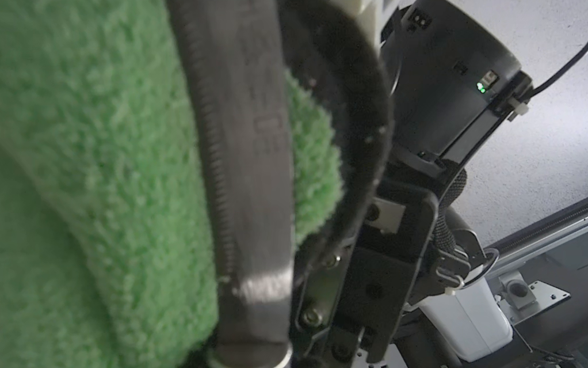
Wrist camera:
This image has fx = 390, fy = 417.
Is distance camera to the spot at pixel (x=567, y=105) smaller than 40 inches? Answer yes or no. yes
Estimate how far the spot at pixel (x=511, y=198) lies from the spot at pixel (x=408, y=227) in the physical scene. 26.8 inches
By what amount is the spot at pixel (x=485, y=120) deeper than the spot at pixel (x=380, y=334)? 2.3 inches
Of the spot at pixel (x=506, y=205) and the spot at pixel (x=408, y=227), which one is farther from the camera? the spot at pixel (x=506, y=205)
What distance is the spot at pixel (x=511, y=198) from the camera at? 28.7 inches
How far from the camera would you say the spot at pixel (x=428, y=168) is? 7.5 inches
If you stretched a string from the spot at pixel (x=567, y=105) straight to the spot at pixel (x=485, y=120), how long would it be? 23.0 inches
how far away is the spot at pixel (x=428, y=168) from the spot at pixel (x=506, y=205) 24.4 inches
